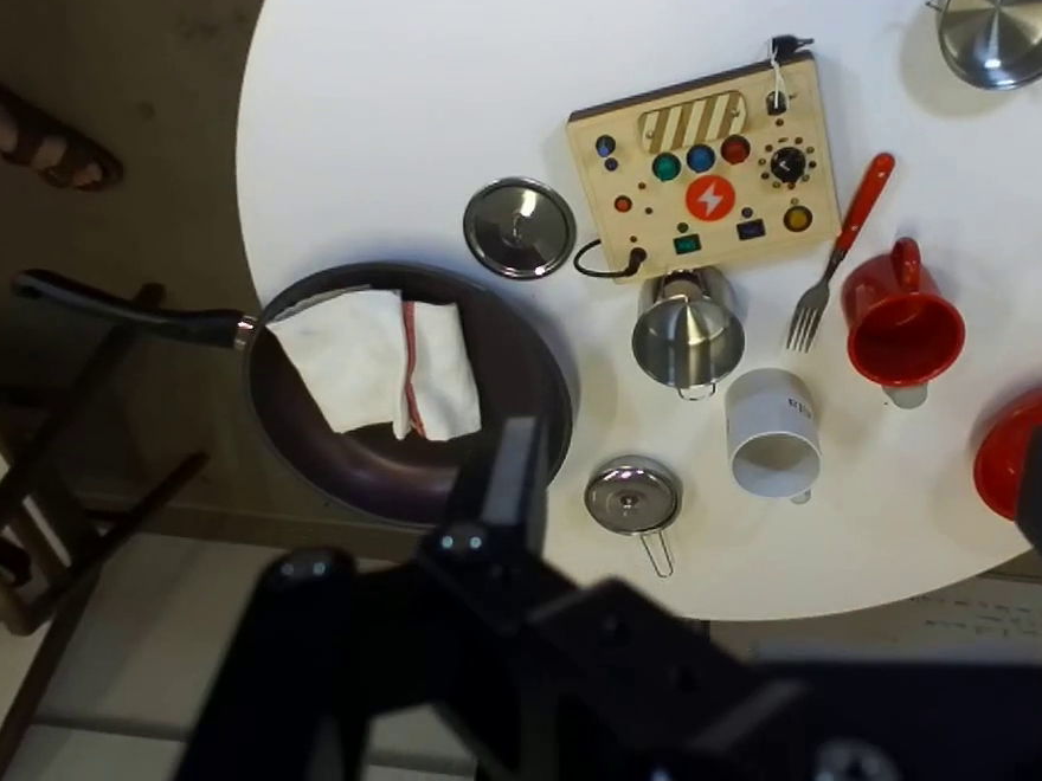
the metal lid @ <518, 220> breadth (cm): 10
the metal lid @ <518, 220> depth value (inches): 30
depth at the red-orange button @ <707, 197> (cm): 69
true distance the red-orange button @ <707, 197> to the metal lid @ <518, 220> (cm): 17
